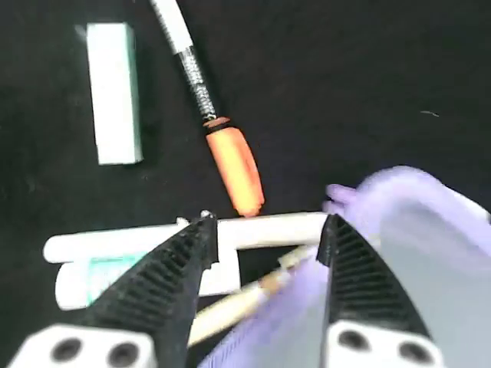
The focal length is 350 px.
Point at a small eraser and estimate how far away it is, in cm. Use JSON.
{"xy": [110, 40], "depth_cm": 16.5}
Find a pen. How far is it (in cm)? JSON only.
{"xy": [231, 151], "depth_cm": 17.5}
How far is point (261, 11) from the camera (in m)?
0.179
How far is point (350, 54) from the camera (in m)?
0.184
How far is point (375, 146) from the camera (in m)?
0.186
